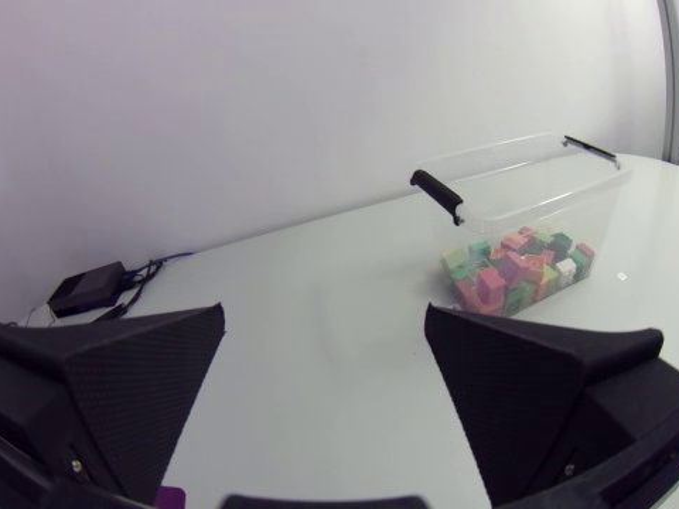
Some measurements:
- i need the depth for the container at (x=528, y=184)
Answer in a sentence.
- From the lens, the container at (x=528, y=184) is about 0.450 metres away.
- I need to know: is point (x=300, y=252) over 1 metre from the camera?
- No.
- How long would a straight line from the container at (x=528, y=184) to point (x=368, y=248) be? Answer in a sentence.
- The straight-line distance between the container at (x=528, y=184) and point (x=368, y=248) is 0.310 metres.
- please estimate depth for point (x=368, y=248)
Answer in a sentence.
- The range from the camera to point (x=368, y=248) is 0.597 metres.
- How far into the scene is point (x=337, y=324), counting from the camera? Answer in a sentence.
- The range from the camera to point (x=337, y=324) is 0.453 metres.
- Point (x=200, y=427) — depth? Answer in a sentence.
- The z-distance from the camera to point (x=200, y=427) is 0.336 metres.
